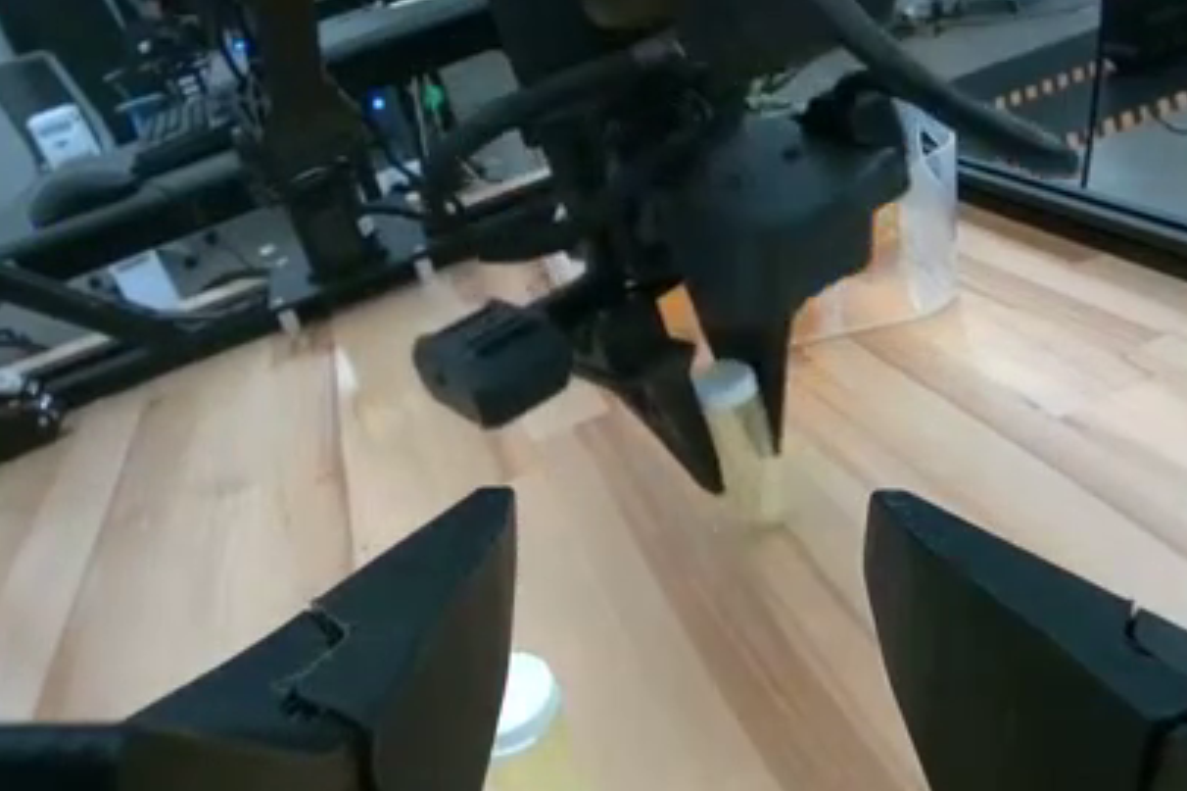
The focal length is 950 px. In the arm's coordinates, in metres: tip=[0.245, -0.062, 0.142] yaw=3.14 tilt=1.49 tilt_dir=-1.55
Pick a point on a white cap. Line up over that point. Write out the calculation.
White cap: at (533, 692)
Where the gripper would land: below the picture
Offset right in the picture ≈ -0.060 m
Offset up in the picture ≈ 0.087 m
Picture right, in the arm's axes = (cos(yaw), sin(yaw)) = (cos(3.14), sin(3.14)) = (-1.000, 0.002)
Picture up, in the arm's axes = (-sin(yaw), cos(yaw)) = (-0.002, -1.000)
Move = offset right × picture right + offset up × picture up = -0.060 × (-1.000, 0.002) + 0.087 × (-0.002, -1.000) = (0.060, -0.087) m
Goal = tip + move = (0.245, -0.062) + (0.060, -0.087) = (0.305, -0.149) m
Length of the move = √(0.060² + (-0.087)²) = 0.106 m
Already lined up (within 0.02 m)? 0.106 ≥ 0.02, so no
